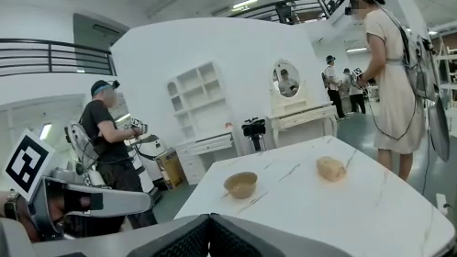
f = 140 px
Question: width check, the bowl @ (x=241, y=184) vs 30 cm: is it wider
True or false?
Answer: false

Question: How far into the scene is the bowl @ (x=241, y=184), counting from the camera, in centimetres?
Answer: about 48.3 cm

